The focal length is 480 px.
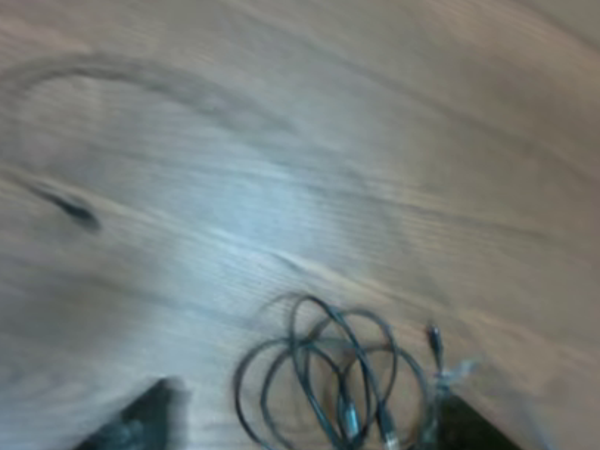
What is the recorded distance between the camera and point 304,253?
48.3 centimetres

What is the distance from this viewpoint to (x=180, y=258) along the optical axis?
445 mm

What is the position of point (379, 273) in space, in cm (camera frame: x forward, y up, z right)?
(50.9, -5.2, 8.5)

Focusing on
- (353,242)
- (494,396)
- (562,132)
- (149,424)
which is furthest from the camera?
(562,132)

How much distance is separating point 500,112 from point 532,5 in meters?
0.15

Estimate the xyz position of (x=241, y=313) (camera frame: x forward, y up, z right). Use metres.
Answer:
(0.462, -0.085, -0.056)

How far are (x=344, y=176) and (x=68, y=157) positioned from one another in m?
0.26

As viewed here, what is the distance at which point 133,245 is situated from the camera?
1.420 feet

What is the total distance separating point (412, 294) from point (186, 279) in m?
0.24

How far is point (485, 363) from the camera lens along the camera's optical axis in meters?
0.55

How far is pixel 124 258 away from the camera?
1.411ft

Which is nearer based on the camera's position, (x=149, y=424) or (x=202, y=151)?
(x=149, y=424)

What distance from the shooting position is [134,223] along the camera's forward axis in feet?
1.42

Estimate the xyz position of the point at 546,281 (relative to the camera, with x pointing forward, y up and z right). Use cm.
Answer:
(58.0, -6.9, 30.4)

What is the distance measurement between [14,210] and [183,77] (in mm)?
187

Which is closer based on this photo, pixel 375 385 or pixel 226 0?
pixel 226 0

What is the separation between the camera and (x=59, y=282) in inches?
16.28

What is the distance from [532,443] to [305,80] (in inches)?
19.88

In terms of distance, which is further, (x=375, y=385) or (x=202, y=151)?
(x=375, y=385)

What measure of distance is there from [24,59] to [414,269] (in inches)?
16.56

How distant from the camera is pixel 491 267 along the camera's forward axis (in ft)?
1.82

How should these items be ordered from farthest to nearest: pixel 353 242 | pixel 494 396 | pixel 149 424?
pixel 494 396 > pixel 353 242 > pixel 149 424

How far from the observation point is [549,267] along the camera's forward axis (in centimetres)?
58.2
